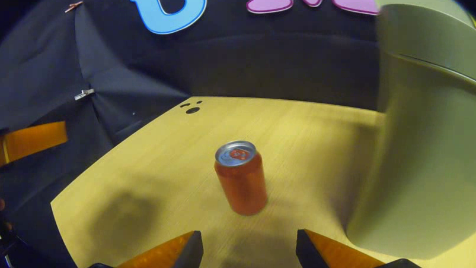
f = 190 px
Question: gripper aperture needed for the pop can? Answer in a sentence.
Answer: The real width of the pop can is roughly 5.7 cm.

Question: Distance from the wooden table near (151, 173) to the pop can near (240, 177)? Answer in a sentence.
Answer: The distance from the pop can to the wooden table is 28.5 cm.

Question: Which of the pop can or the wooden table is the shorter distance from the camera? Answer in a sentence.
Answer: The nearer to the camera, of the pop can and the wooden table, is the pop can.

